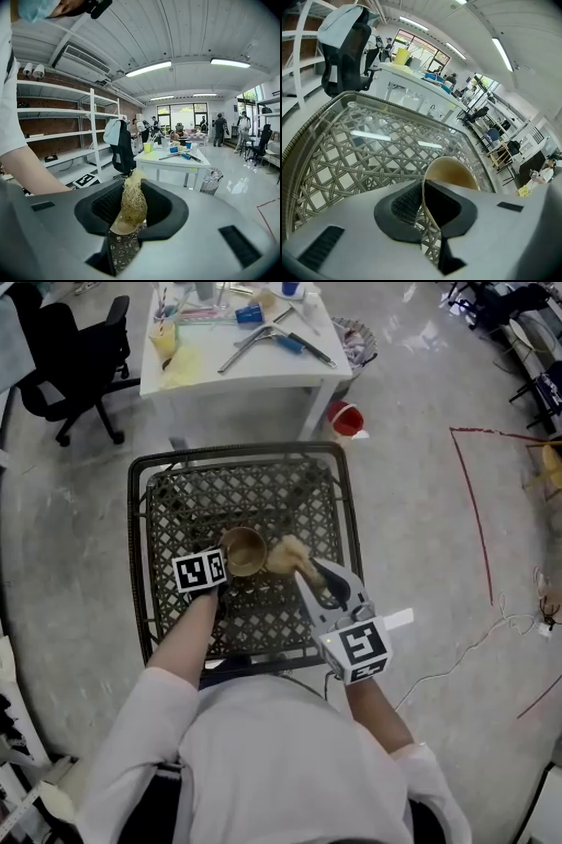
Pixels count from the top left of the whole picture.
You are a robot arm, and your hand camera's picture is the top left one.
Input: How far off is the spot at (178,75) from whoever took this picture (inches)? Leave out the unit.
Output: 96.1
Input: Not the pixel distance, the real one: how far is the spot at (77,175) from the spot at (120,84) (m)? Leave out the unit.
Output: 3.520
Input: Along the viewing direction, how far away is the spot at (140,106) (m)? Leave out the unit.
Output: 5.374
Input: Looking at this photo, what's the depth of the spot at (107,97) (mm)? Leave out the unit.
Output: 2776
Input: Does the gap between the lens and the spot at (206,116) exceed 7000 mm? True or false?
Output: false
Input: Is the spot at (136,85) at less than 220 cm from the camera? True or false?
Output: false
